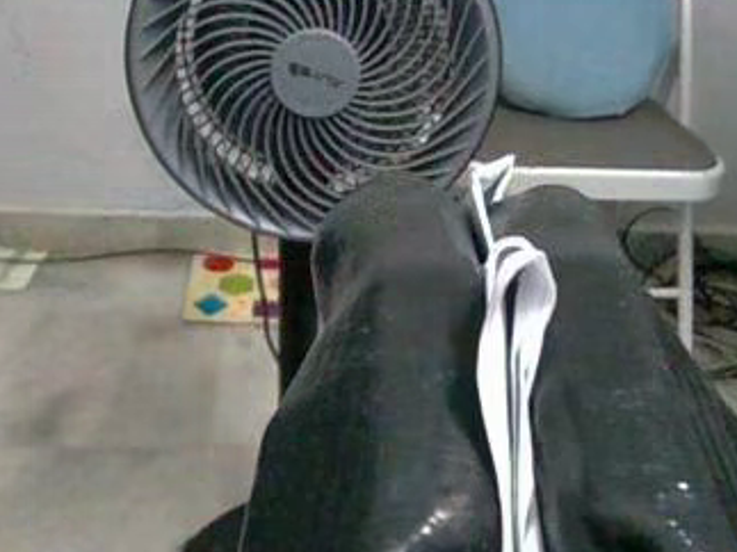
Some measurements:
- For the log: distance between pixel <532, 197> and the thin white strip at <512, 464>?
A) 3.4 cm
B) 5.6 cm
- A)
- What depth would a depth sensor at the camera report for the thin white strip at <512, 464>?
A) 11.8 cm
B) 6.3 cm
- B)
- what is distance between pixel <158, 144> and pixel <174, 548>
A) 59.9 cm
B) 115.6 cm
- A)
- delta depth pixel <28, 354> vs pixel <10, 475>?
A) 57.2 cm
B) 17.5 cm
C) 103.5 cm
D) 31.6 cm
- B)
- Need to know the nearer one: pixel <532, 197> or pixel <270, 108>.
A) pixel <270, 108>
B) pixel <532, 197>
- B)
- Pixel <174, 548> or pixel <327, 144>, farther from camera?
A) pixel <327, 144>
B) pixel <174, 548>
- B)
- Give the depth of pixel <158, 144> relative to the camera.
A) 31.5 cm
B) 62.8 cm
C) 124.9 cm
- B)
- Find the distance between pixel <270, 108> and pixel <10, 475>.
A) 16.6 cm
B) 34.5 cm
C) 72.0 cm
- C)
